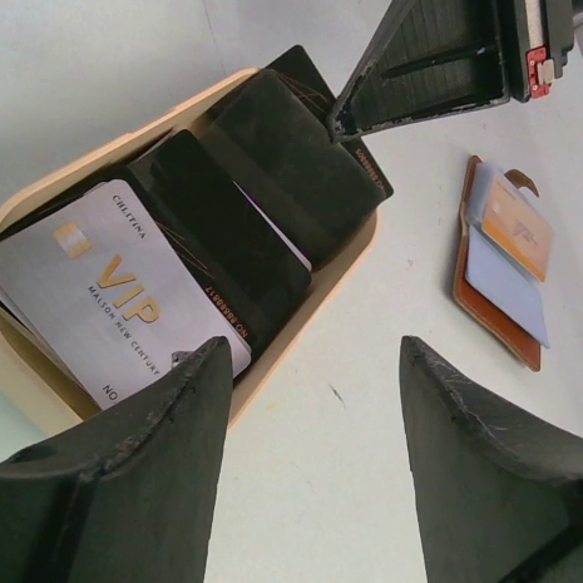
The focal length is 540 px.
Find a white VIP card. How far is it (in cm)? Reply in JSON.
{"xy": [97, 285], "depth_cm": 18.6}
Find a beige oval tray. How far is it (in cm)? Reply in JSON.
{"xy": [26, 376], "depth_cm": 14.9}
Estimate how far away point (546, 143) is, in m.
0.583
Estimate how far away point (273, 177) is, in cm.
24.5
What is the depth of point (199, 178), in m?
0.223
